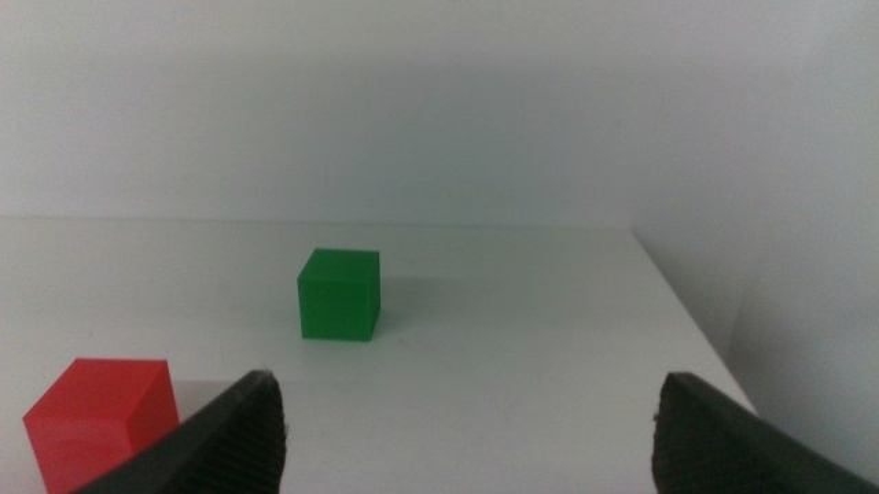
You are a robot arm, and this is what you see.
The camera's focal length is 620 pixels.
**Question:** Along the gripper's pointing direction, how far is the fingertip plane from the green cube seen at <338, 294> (mm)? A rough figure will do. Return JSON.
**Answer:** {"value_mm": 315}

**Question:** Along the gripper's pointing direction, how far is the fingertip plane from the red cube seen at <100, 420> (mm)? A rough figure will do. Return JSON.
**Answer:** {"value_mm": 164}

**Question:** How do I reposition the tool tip sideways and up or down so it's aimed at the red cube seen at <100, 420> (mm)? A rough figure will do. Return JSON. Use signs: + is right and down.
**Answer:** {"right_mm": -178, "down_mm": 121}

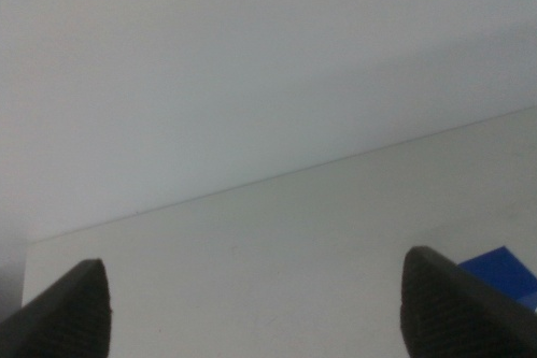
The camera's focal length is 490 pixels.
**Question:** Along the gripper's pointing direction, how far is the fingertip plane from the blue cube seen at <504, 274> (mm)? A rough figure will do. Return JSON.
**Answer:** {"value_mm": 270}

